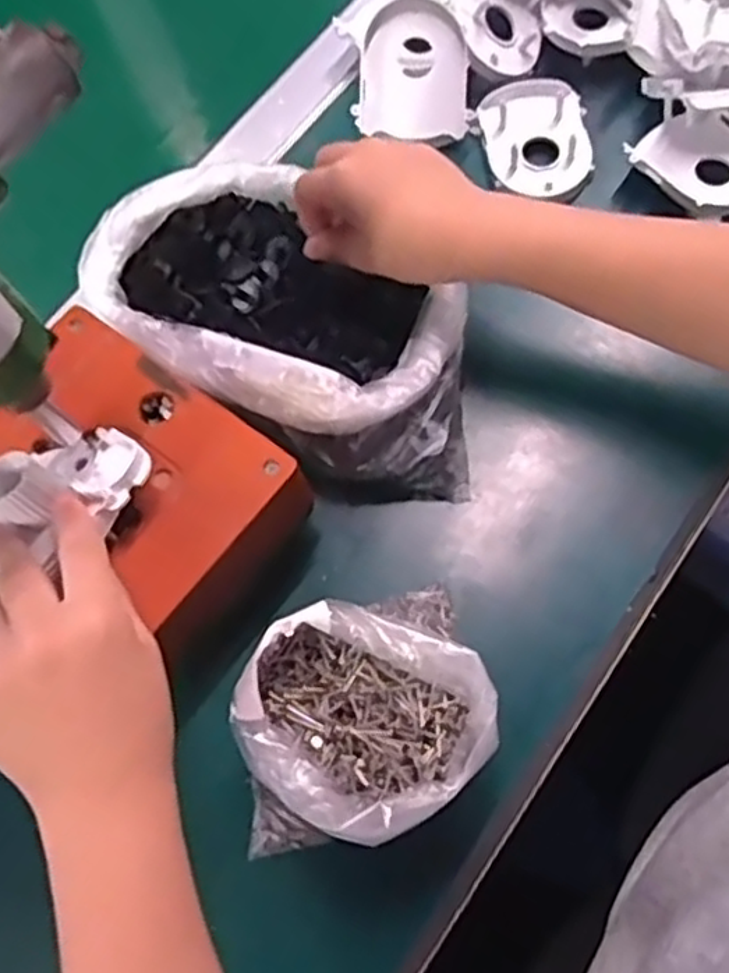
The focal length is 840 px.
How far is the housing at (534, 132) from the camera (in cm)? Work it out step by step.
Opposite edges: (533, 78), (533, 198)
Actual size: about 7.5 cm
Size in the image = 198 - 78 = 120 px
Depth = focal length * actual size / size in the image = 840 * 7.5 / 120 = 52.5 cm
